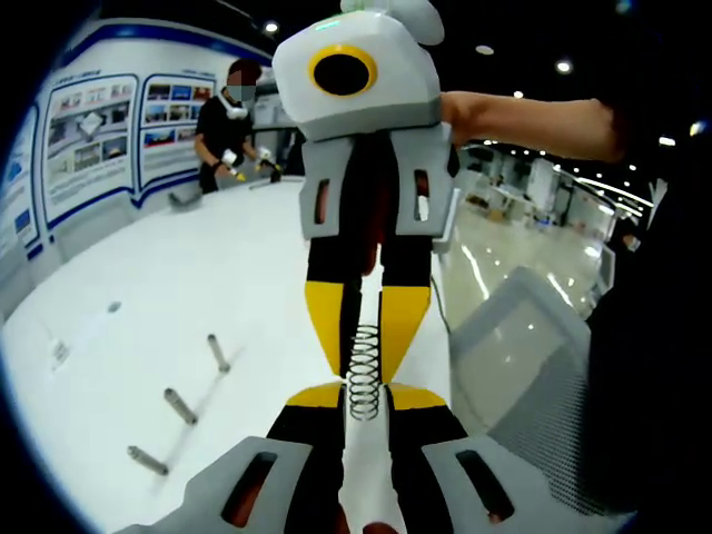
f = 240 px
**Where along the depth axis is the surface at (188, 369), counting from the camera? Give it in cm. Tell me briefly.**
The estimated depth of the surface at (188, 369) from the camera is 22.4 cm.

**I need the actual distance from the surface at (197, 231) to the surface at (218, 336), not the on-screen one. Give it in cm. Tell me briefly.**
The straight-line distance between the surface at (197, 231) and the surface at (218, 336) is 48.1 cm.

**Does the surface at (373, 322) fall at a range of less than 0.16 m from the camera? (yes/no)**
No.

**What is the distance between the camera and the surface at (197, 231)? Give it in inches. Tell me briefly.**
Measured from the camera, the surface at (197, 231) is 23.4 in away.

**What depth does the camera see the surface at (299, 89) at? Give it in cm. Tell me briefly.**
The distance between the lens and the surface at (299, 89) is 7.6 cm.

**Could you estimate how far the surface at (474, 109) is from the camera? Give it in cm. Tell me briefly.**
The surface at (474, 109) sits 14.3 cm from the camera.

